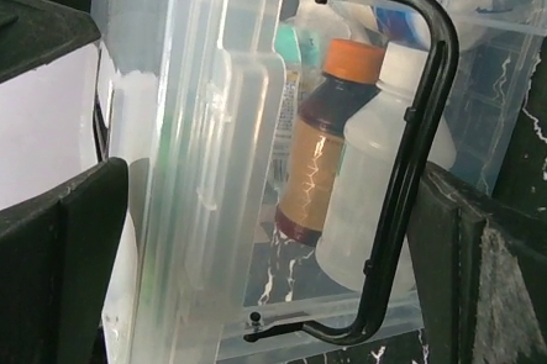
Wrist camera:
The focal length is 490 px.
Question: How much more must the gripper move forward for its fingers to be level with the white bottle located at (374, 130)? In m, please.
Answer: 0.006 metres

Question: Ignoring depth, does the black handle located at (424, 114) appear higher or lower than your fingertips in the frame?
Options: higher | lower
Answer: higher

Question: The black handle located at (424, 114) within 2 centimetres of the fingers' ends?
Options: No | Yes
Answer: No

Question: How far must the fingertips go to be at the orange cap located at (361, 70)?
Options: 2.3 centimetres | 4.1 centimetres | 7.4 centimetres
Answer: 4.1 centimetres

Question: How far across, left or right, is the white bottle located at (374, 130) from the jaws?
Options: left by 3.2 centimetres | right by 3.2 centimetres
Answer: right by 3.2 centimetres

